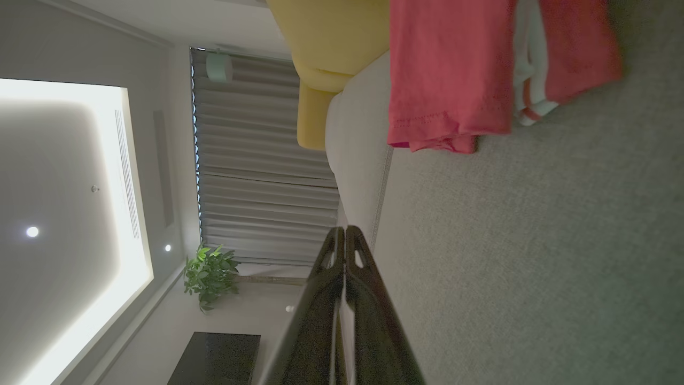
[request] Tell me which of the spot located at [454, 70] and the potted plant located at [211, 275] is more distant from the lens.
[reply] potted plant
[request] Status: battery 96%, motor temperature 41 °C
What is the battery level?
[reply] The battery level is 96%.
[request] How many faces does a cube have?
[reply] A cube has six faces.
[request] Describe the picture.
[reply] A sideways view of a room shows a dark gripper over a grey sofa with folded red fabric and yellow cushioning, with grey curtains, a green plant and a lit ceiling beyond.
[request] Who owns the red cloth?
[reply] I can't tell from the photo who owns it.
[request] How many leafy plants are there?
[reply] There is one leafy plant.
